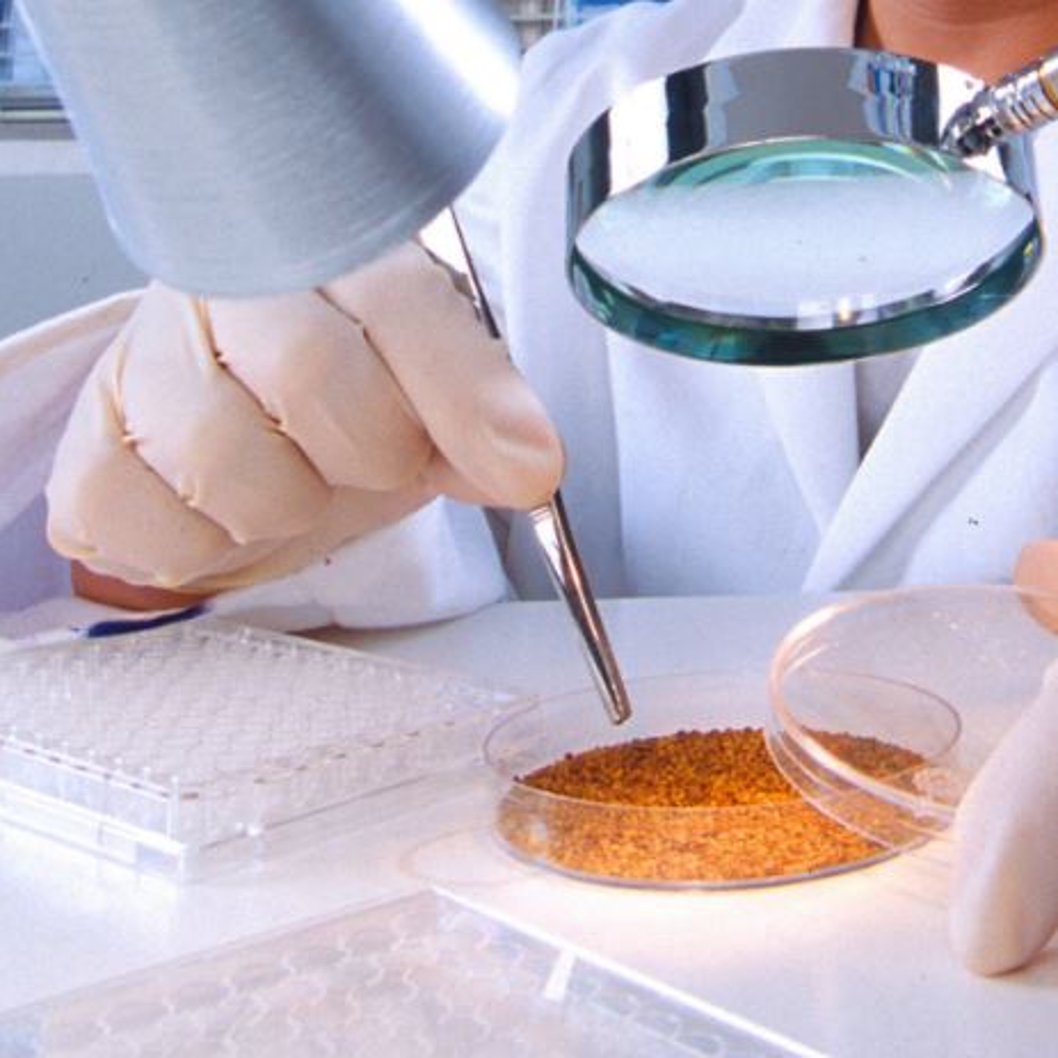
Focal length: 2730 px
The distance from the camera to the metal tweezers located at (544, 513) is 61.7 cm.
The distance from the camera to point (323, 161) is 30.6 cm.
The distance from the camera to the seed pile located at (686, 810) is 53.8 cm.
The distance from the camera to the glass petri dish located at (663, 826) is 53.8 cm.
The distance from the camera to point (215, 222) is 31.2 cm.
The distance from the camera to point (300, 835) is 56.0 cm.
